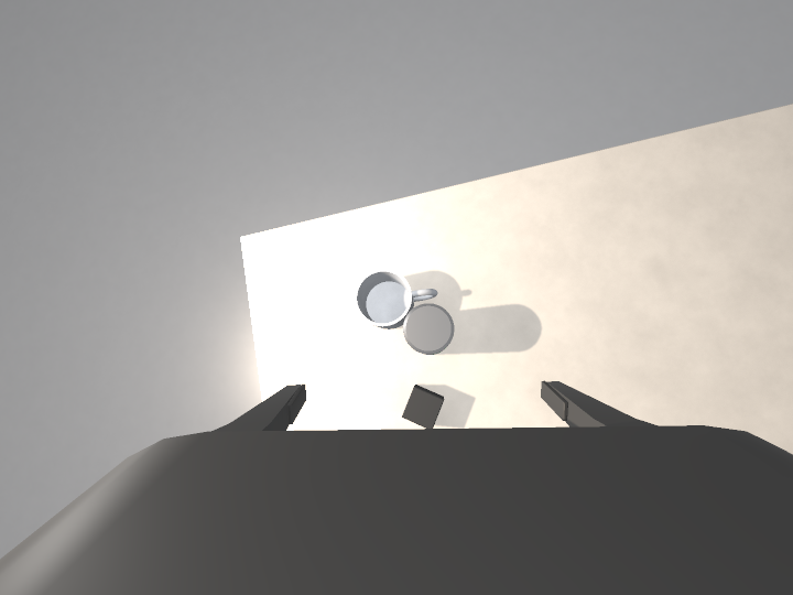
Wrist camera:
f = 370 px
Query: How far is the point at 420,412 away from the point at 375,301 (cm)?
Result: 18.9
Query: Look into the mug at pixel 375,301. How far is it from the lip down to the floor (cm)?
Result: 6.6
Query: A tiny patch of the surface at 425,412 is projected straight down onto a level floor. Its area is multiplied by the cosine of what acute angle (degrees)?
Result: 0
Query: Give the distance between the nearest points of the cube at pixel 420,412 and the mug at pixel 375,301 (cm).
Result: 9.3
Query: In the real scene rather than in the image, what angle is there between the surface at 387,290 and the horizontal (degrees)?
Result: 0
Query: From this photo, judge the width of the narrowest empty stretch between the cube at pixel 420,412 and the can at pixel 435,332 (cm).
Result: 4.9
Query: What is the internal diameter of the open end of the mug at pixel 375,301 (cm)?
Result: 7.6
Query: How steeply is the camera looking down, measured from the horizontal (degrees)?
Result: 79
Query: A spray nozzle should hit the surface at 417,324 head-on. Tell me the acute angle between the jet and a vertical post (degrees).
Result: 0
